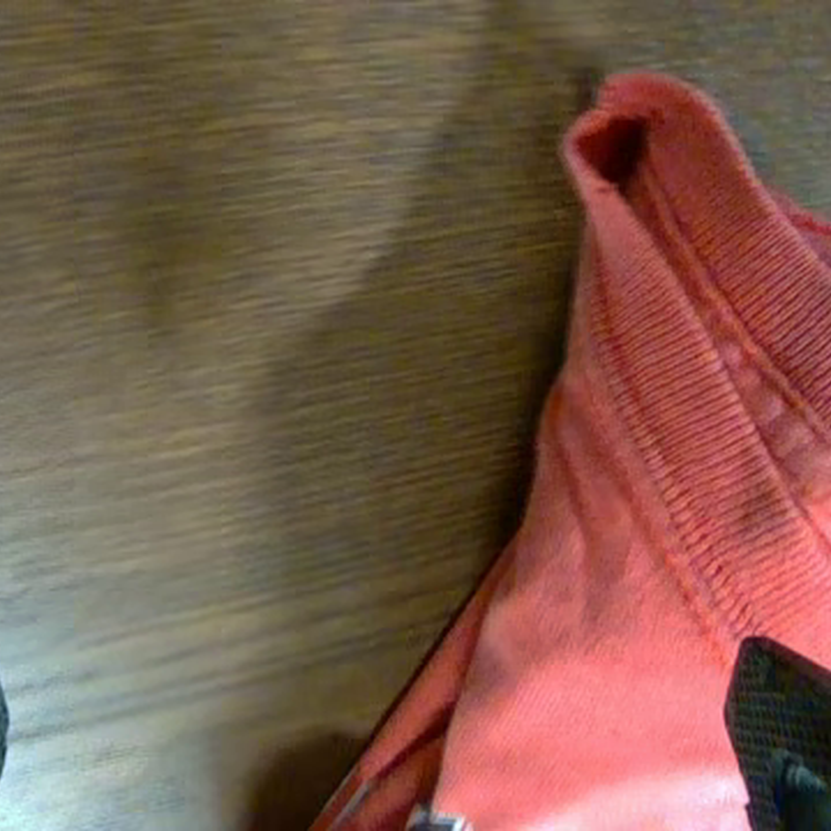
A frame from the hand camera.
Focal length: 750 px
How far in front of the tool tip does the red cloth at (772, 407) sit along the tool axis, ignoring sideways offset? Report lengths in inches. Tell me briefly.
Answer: 1.7 inches ahead.
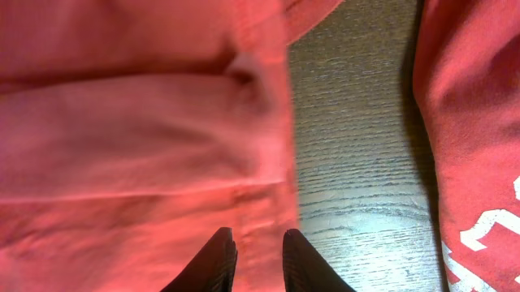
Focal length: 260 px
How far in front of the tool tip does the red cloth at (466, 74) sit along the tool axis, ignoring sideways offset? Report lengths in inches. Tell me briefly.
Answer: 2.1 inches ahead.
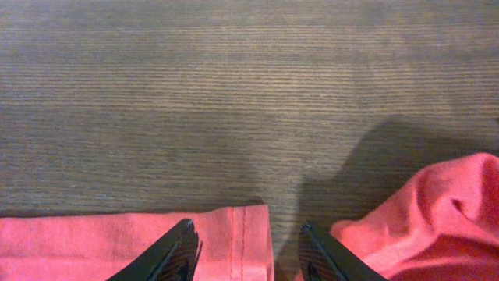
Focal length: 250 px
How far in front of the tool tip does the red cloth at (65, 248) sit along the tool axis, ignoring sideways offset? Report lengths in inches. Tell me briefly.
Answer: 1.0 inches ahead.
